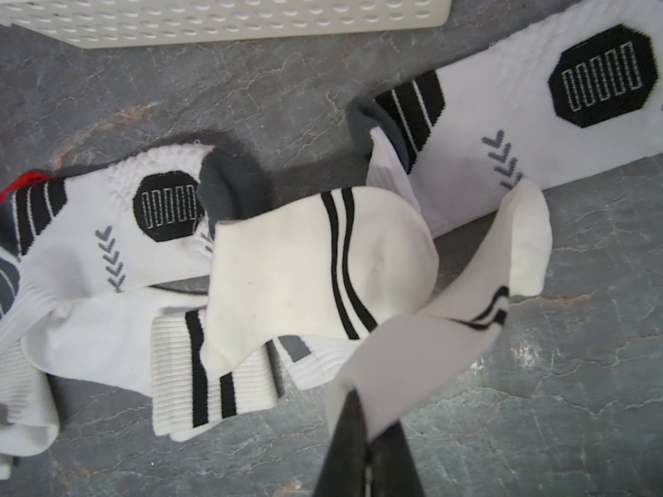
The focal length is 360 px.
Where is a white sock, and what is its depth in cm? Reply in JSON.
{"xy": [607, 83], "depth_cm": 20.1}
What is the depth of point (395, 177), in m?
0.189
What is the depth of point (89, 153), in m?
0.270
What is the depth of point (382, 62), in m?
0.234
